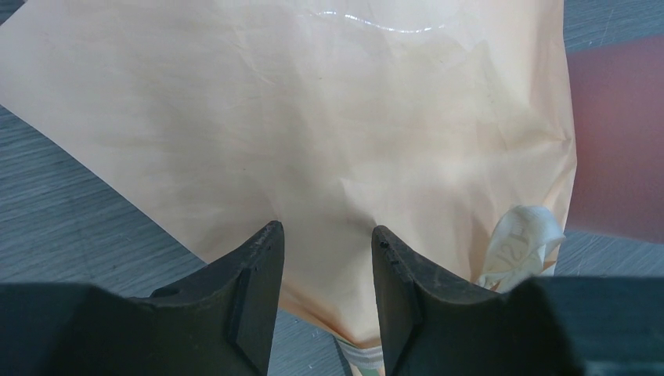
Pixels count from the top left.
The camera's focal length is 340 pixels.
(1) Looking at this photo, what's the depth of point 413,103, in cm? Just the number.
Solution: 17.6
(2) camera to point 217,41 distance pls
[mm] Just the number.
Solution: 143
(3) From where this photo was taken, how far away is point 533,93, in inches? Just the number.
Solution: 7.0
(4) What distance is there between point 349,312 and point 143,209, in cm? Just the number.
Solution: 11.3
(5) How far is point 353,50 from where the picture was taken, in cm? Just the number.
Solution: 16.3
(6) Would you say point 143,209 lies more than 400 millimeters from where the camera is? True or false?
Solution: False
